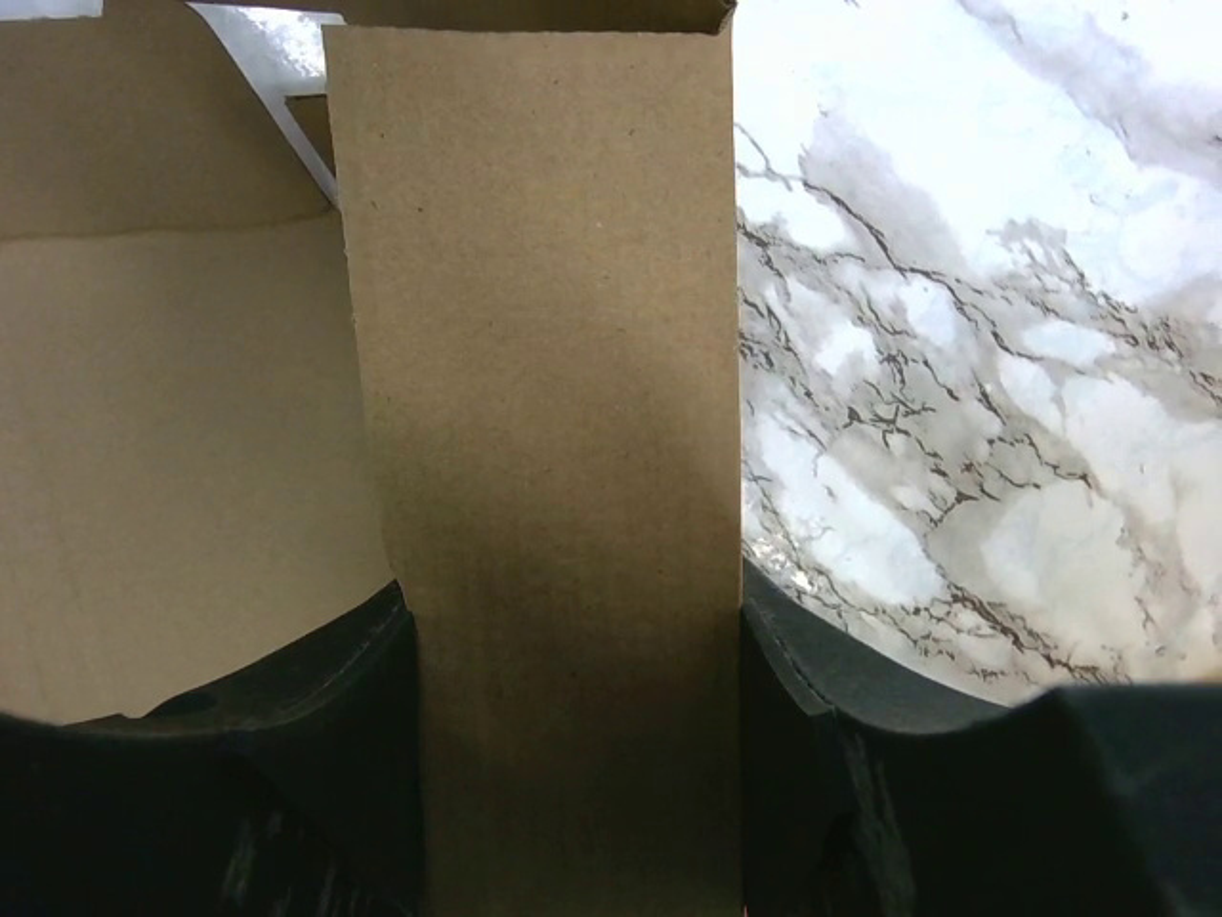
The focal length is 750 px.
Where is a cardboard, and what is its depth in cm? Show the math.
Position in the image: (537, 182)
Edge pixels: (375, 466), (737, 457)
Apparent span = √((737 − 375)² + (466 − 457)²) = 362 px
Actual span ≈ 4.9 cm
Depth = focal length × actual span / apparent span = 750 × 4.9 / 362 = 10.2 cm
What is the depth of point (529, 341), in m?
0.097
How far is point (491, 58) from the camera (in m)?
0.090
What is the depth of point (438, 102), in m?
0.090
